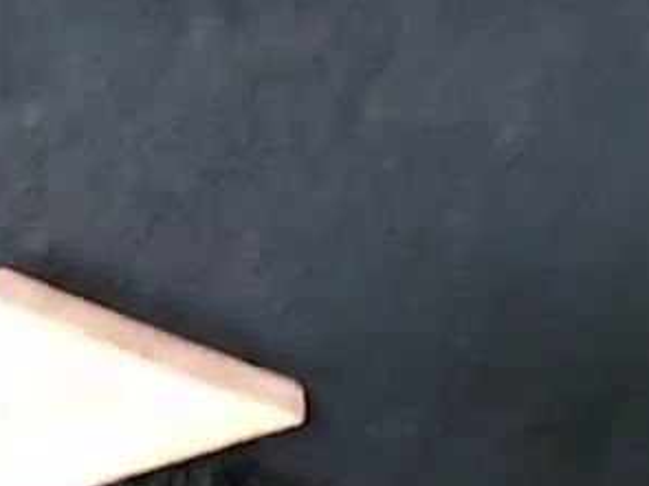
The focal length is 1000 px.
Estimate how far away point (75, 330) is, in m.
0.105
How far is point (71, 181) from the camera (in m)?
0.100
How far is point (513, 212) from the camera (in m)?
0.100
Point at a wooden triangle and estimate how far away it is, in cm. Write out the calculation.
Pixel: (73, 412)
Edge pixels: (42, 282), (107, 483)
Size in the image = √((107 − 42)² + (483 − 282)²) = 211 px
True size ≈ 2.4 cm
Distance from the camera = focal length × true size ÷ size in the image = 1000 × 2.4 ÷ 211 = 11.4 cm
